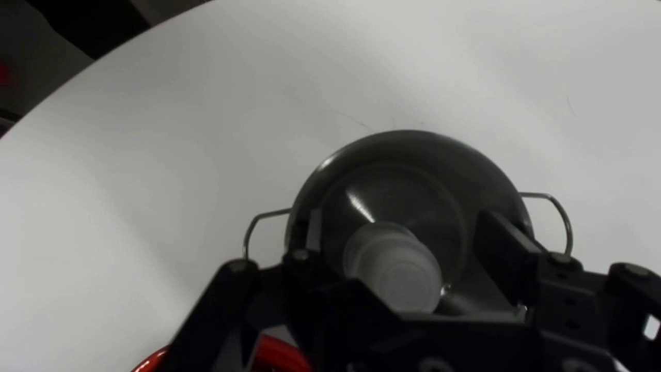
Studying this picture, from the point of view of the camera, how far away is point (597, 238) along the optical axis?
0.920 ft

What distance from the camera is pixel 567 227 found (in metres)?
0.281

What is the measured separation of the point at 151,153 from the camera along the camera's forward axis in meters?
0.292

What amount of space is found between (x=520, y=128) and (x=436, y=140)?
0.515 feet

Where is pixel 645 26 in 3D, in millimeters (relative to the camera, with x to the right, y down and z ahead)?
(245, -125, 295)

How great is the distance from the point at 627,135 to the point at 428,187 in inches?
8.31

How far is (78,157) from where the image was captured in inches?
11.55

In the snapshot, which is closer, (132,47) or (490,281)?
(490,281)

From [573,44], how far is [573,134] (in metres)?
0.071

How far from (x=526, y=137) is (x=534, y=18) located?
0.095 meters

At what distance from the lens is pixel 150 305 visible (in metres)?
0.279

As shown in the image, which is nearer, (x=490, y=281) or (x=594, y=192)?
(x=490, y=281)

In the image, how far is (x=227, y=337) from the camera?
0.286 feet

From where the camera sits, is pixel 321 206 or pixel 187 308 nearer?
pixel 321 206

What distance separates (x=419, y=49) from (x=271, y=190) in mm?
159

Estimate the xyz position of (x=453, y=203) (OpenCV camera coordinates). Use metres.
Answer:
(0.059, 0.008, 0.181)

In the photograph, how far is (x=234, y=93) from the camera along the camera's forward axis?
295 millimetres

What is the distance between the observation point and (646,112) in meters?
0.289

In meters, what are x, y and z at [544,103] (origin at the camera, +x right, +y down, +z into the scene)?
(0.163, -0.064, 0.290)

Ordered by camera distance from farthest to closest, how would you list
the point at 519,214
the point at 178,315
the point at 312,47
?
the point at 312,47 > the point at 178,315 > the point at 519,214

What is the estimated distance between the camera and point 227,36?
0.301 m

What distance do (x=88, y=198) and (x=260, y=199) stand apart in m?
0.132

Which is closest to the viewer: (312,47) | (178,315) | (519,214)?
(519,214)
